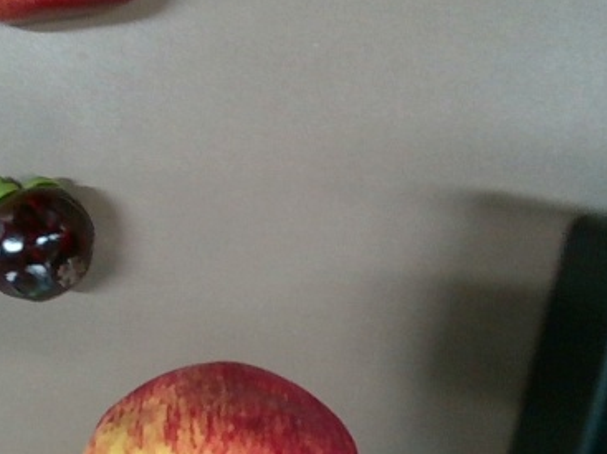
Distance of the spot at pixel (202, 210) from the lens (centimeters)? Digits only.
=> 35.7
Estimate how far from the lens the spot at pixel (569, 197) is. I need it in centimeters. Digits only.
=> 35.8
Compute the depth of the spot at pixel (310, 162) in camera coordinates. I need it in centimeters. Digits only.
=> 35.3
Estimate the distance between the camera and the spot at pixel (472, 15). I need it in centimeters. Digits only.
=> 34.0
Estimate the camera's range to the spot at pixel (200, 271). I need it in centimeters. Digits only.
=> 36.3
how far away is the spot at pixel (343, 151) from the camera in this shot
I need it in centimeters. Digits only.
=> 35.2
